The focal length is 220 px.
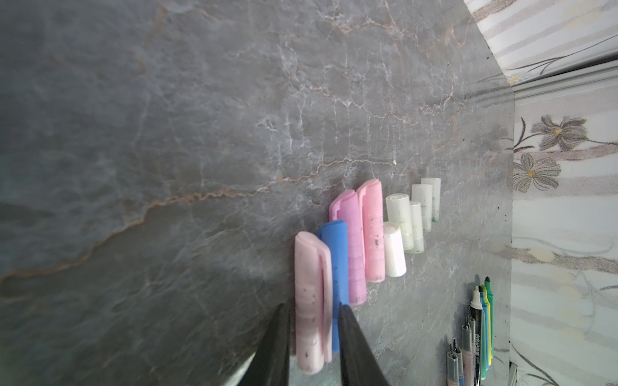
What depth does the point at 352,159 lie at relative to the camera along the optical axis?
13.1cm

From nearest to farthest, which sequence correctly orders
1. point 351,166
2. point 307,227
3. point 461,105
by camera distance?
point 307,227 → point 351,166 → point 461,105

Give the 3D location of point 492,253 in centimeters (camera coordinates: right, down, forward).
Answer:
(32.7, 10.9, 40.0)

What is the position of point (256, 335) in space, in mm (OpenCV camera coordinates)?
(-25, 57, 91)

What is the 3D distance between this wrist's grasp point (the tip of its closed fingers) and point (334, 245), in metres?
0.029

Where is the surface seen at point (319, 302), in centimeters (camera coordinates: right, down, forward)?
(0.2, 4.6, 9.5)

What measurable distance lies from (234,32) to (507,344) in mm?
791

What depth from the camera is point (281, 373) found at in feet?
0.257

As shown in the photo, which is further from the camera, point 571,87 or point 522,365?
point 522,365

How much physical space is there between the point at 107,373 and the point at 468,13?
0.428 meters

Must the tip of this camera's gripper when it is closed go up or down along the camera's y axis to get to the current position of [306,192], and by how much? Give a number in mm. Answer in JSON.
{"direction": "up", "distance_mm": 50}

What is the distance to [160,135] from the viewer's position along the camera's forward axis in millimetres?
68

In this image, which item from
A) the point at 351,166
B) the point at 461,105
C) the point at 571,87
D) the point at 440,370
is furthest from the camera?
the point at 571,87

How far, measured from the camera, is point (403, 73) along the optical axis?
0.169 meters

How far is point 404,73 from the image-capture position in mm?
171

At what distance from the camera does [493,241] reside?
403mm

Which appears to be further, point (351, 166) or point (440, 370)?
point (440, 370)

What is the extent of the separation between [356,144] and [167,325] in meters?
0.118

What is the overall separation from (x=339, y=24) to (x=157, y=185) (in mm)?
119

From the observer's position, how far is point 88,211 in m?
0.058

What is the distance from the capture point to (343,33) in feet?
0.404

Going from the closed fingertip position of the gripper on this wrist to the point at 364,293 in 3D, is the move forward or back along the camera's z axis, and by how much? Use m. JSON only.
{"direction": "forward", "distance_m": 0.027}

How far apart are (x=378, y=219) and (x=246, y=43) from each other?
0.106 m

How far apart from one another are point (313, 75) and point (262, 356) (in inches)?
4.41

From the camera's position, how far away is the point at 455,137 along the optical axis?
254mm

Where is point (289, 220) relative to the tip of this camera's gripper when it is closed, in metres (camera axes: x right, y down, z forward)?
(-0.011, -0.038, 0.007)

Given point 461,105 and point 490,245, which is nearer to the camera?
point 461,105
